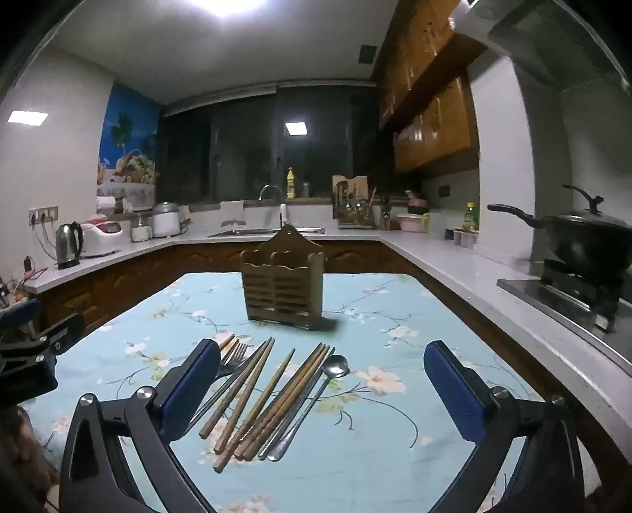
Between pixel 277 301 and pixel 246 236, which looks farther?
pixel 246 236

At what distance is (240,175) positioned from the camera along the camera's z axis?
207.6cm

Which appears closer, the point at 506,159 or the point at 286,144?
the point at 506,159

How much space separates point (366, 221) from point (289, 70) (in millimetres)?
1573

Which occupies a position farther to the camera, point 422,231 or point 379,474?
point 422,231

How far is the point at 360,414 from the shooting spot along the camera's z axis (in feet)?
0.763

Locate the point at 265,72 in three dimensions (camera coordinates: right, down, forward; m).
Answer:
(-0.503, -1.798, 1.623)

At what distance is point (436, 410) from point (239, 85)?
2.704 metres

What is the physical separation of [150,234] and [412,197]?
2.241 meters

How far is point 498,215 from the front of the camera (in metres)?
0.712

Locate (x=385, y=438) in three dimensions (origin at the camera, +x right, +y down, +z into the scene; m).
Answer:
(0.064, 0.168, 0.196)

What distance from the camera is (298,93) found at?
1.878 meters

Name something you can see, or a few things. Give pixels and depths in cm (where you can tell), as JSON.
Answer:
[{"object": "black wok", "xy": [581, 237]}, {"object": "long-handled spoon", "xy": [335, 366], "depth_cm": 30.8}]

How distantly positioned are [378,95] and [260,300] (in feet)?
7.501

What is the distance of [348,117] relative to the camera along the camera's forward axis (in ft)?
6.321

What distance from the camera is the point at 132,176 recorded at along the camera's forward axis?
1.643 meters

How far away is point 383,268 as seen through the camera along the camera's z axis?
4.556ft

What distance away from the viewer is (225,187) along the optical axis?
2102mm
